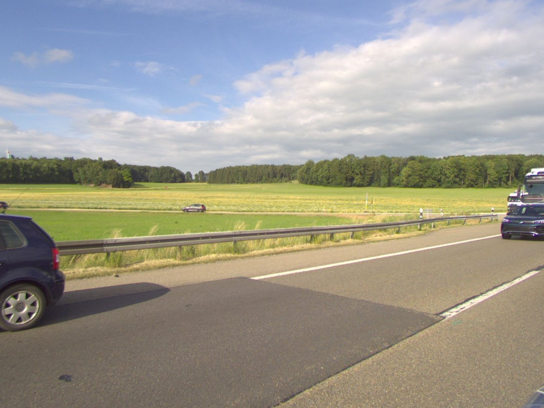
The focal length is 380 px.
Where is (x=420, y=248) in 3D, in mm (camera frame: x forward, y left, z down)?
(13856, -5297, 1540)

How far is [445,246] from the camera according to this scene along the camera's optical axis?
14.6 meters

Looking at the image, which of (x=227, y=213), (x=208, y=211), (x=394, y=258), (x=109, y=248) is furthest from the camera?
(x=208, y=211)

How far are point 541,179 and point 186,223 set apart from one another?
34.5 metres

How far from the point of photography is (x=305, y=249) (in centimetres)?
1301

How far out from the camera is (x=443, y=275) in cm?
843

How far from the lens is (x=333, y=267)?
9.42 metres

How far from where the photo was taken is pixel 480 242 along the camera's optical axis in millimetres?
16103

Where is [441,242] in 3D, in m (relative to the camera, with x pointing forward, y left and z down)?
(16.27, -7.09, 1.54)

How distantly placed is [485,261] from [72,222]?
45.9m

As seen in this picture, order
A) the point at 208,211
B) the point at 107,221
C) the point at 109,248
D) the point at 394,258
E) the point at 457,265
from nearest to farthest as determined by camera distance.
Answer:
1. the point at 109,248
2. the point at 457,265
3. the point at 394,258
4. the point at 107,221
5. the point at 208,211

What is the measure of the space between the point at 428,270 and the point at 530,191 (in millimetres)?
19436

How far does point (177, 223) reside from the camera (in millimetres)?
44991

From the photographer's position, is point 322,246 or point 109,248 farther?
point 322,246

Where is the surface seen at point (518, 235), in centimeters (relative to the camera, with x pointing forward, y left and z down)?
(1973, -1233, 154)

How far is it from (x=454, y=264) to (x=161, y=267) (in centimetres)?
754

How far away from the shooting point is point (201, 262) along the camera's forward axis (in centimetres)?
999

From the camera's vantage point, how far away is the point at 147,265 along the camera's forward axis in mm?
8946

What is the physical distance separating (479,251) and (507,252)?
0.80 meters

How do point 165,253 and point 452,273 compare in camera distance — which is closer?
point 452,273

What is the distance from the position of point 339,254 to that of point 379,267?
2518mm

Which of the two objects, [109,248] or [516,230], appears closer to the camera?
[109,248]

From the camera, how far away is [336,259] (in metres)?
10.7
